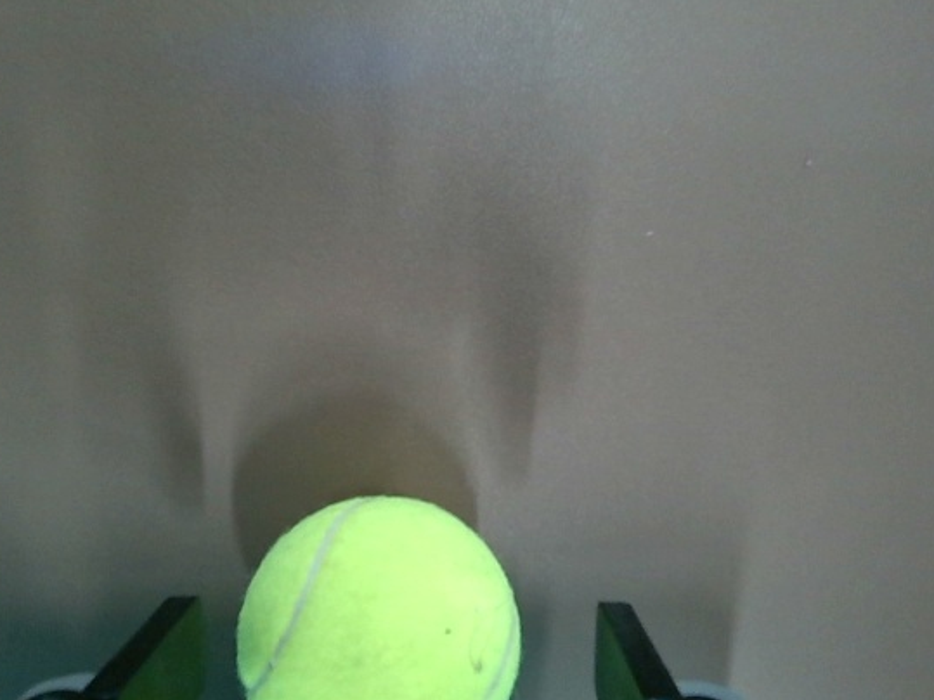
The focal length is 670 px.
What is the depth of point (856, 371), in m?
0.20
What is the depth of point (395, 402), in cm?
18.6
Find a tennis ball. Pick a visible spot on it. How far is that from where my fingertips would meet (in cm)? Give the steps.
Where the fingertips would meet: pixel (405, 618), depth: about 16.4 cm
Tennis ball: pixel (378, 626), depth: about 14.3 cm
Ahead = object depth - fingertip depth = 14.3 - 16.4 = -2.1 cm
Right of the fingertips: about -0.4 cm
Down from the fingertips: about -0.6 cm
Distance = sqrt(ahead^2 + right^2 + down^2) = sqrt((-2.1)^2 + (-0.4)^2 + (-0.6)^2) = 2.2 cm
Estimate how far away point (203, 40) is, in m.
0.16
